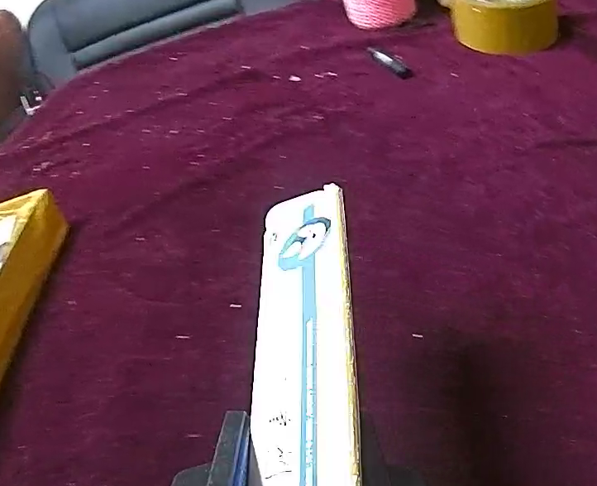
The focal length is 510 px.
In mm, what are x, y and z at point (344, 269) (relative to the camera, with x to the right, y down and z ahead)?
(11, 7, 126)

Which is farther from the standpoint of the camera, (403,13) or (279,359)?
(403,13)

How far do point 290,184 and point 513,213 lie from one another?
15.3 centimetres

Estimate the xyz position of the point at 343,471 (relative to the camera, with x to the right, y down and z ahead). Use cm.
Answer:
(0.8, 4.0, 8.2)

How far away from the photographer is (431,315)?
0.787ft

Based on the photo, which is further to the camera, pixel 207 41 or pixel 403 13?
pixel 207 41

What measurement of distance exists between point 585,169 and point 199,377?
263 mm

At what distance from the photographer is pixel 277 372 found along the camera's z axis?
0.364 feet

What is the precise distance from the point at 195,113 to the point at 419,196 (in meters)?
0.279

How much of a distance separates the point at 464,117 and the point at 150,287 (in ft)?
0.834

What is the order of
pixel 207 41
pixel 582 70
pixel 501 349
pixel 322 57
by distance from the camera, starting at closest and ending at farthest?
pixel 501 349, pixel 582 70, pixel 322 57, pixel 207 41

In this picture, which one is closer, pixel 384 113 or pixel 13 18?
pixel 384 113

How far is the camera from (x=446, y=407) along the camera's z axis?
0.662 feet

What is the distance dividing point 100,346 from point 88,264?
9.1 centimetres

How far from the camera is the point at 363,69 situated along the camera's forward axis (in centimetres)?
46.1

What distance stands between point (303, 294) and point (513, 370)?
13.0 cm

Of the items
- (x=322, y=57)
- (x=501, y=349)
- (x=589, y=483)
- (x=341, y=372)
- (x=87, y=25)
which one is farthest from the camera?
(x=87, y=25)

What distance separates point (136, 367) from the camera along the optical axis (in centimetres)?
26.9

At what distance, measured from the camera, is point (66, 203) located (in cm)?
44.4

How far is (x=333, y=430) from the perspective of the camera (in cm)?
9.0

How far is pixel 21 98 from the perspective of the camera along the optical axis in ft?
5.383

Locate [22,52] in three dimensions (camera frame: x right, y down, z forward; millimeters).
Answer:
(-1004, -727, 1582)

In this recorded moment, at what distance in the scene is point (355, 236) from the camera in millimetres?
296
